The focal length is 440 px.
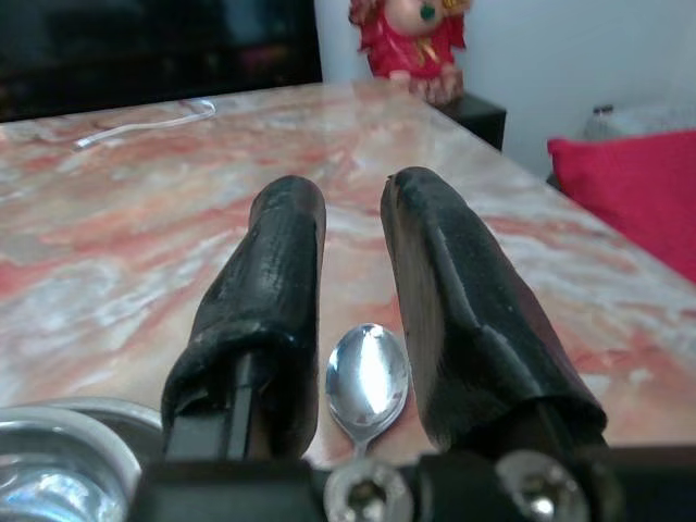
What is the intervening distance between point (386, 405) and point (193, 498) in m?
0.165

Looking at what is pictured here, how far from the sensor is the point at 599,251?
31.7 cm

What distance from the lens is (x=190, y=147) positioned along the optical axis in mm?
562

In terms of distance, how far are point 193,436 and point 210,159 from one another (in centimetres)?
49.3

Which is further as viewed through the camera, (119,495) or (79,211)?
(79,211)

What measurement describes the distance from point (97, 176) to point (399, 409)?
45.2cm

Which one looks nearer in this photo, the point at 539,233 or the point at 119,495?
the point at 119,495

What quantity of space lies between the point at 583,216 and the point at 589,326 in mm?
137

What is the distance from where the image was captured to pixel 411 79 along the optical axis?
1162 mm

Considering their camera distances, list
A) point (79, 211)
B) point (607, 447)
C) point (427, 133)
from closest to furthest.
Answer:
point (607, 447) → point (79, 211) → point (427, 133)

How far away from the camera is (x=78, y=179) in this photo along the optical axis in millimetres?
495

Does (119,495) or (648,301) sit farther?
(648,301)

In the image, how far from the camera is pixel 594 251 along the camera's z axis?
31.7 cm

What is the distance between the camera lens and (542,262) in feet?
1.016

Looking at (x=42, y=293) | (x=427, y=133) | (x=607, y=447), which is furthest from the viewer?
(x=427, y=133)

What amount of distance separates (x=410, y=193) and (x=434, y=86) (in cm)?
119.6

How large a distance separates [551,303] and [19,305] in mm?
356

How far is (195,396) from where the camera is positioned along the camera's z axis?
0.072 m

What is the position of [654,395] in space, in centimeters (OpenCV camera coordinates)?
(15.0, 6.6, 21.5)

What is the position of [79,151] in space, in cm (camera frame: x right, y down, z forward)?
(-35.5, -14.3, 58.0)

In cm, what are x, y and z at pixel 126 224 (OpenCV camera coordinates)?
(-19.9, -3.1, 39.5)

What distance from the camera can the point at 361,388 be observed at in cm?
21.1

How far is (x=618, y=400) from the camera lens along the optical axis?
214mm
